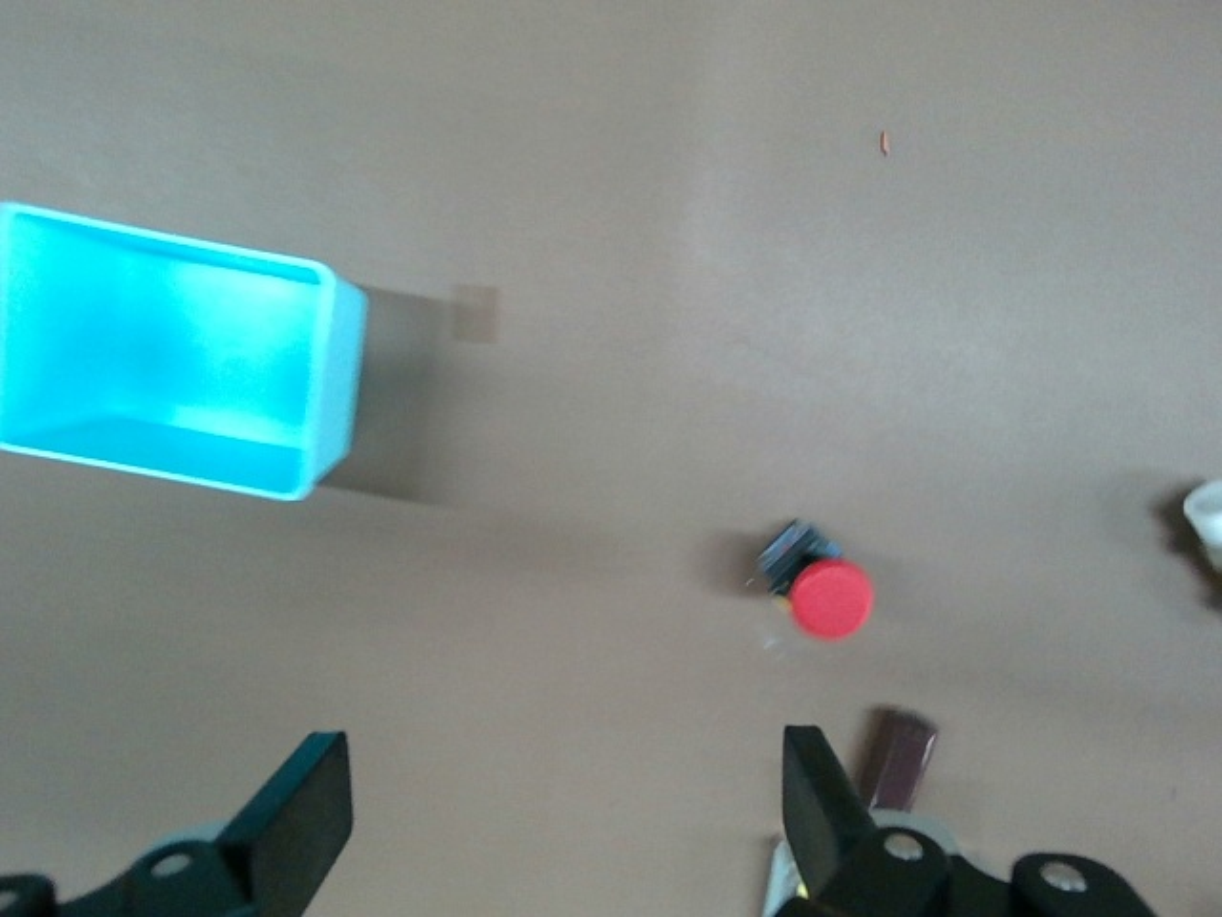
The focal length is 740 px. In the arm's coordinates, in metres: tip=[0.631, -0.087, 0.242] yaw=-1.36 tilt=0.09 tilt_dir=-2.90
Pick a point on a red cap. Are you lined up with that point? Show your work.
Red cap: pixel (833, 591)
Spot straight below the gripper: (597, 495)
Error right in the picture ≈ 0.116 m
Error up in the picture ≈ -0.036 m
Picture right, in the arm's axes = (cos(yaw), sin(yaw)) = (cos(-1.36), sin(-1.36)) = (0.209, -0.978)
Picture up, in the arm's axes = (-sin(yaw), cos(yaw)) = (0.978, 0.209)
Move = error right × picture right + error up × picture up = 0.116 × (0.209, -0.978) + (-0.036) × (0.978, 0.209) = (-0.011, -0.121) m
Target = tip + move = (0.631, -0.087) + (-0.011, -0.121) = (0.620, -0.208) m
Distance to move = √((-0.011)² + (-0.121)²) = 0.121 m
Lined up (within 0.02 m)? 0.121 ≥ 0.02, so no
